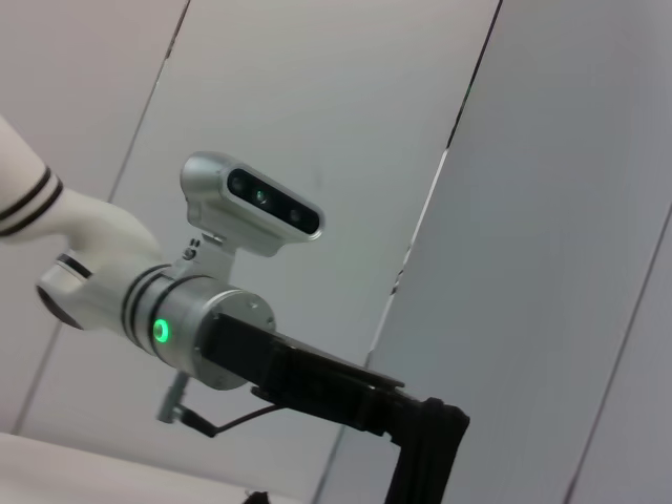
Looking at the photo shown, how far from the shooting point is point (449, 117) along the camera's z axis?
3.089 ft

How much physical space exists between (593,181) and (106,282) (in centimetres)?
49.4

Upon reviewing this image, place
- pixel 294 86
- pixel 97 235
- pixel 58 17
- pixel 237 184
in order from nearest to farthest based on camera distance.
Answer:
pixel 237 184, pixel 97 235, pixel 58 17, pixel 294 86

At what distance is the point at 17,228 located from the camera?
43.9 cm

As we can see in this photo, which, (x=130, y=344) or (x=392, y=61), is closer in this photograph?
(x=130, y=344)

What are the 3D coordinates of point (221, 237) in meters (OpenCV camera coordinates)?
(-0.077, -0.010, 0.399)

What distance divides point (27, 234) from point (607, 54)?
62.6 cm

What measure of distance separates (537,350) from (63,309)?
0.446m

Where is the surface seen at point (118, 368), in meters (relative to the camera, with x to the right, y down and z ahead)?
(-0.283, 0.144, 0.807)

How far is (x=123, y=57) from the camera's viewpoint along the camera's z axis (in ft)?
2.564

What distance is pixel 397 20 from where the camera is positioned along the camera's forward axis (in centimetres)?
90.5

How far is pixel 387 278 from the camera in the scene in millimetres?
924

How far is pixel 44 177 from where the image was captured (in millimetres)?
445

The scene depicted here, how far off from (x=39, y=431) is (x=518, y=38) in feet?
2.643

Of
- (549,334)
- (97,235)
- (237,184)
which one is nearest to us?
(237,184)

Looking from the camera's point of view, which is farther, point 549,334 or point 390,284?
point 390,284

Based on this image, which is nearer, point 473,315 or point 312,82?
point 473,315

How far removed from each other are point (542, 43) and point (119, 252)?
24.73 inches

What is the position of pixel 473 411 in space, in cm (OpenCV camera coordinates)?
(14.2, 17.3, 69.9)

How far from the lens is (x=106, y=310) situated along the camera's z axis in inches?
16.66

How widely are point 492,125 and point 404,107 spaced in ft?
0.428

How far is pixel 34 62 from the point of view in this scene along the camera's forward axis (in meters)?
0.747

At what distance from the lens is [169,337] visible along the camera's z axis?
1.183 feet
